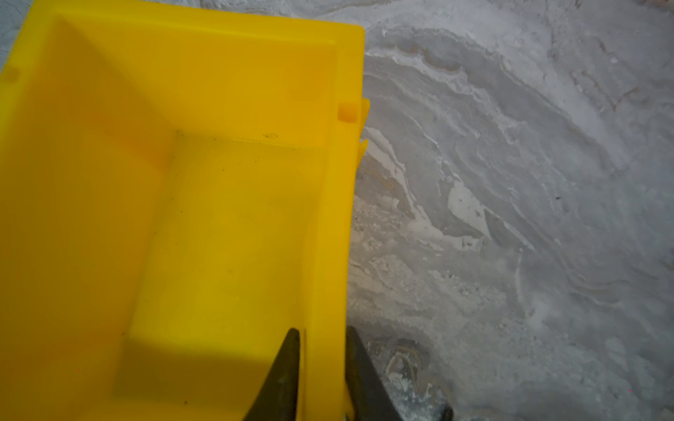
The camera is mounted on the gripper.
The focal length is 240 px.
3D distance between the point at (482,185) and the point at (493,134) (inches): 1.5
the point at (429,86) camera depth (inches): 6.8
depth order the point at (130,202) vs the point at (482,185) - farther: point at (482,185)
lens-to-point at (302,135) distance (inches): 5.5
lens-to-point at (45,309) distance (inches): 3.6
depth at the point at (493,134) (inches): 6.5
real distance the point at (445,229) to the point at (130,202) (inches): 7.1
